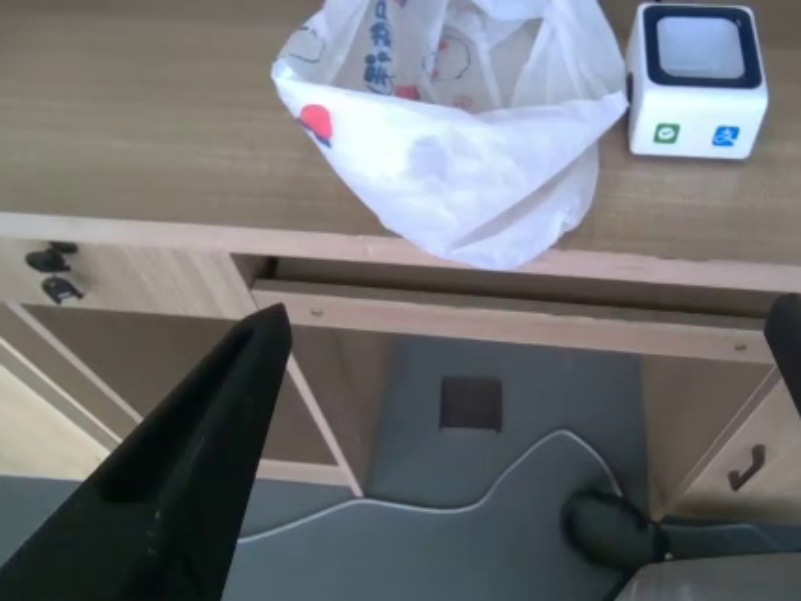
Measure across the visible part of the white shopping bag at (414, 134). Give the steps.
Physical size ≈ 20.5 cm
Edges: (312, 134), (600, 134)
Size in pixels = 600 - 312 = 288 px
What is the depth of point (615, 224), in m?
0.465
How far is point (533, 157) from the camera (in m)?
0.422
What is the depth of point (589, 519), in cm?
105.1
